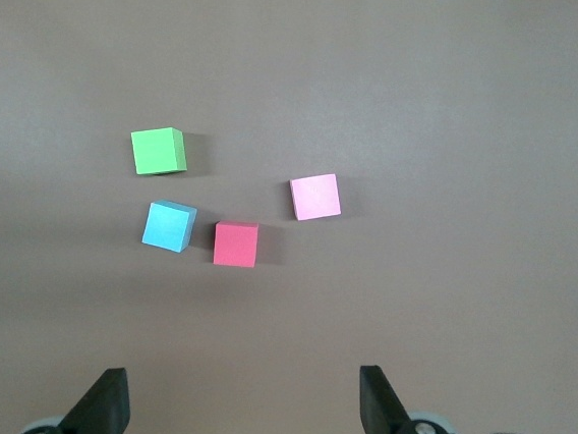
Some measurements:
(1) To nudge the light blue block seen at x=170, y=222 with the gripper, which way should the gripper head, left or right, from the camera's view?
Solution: left
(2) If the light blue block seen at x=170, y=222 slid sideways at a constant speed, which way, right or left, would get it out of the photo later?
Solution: right
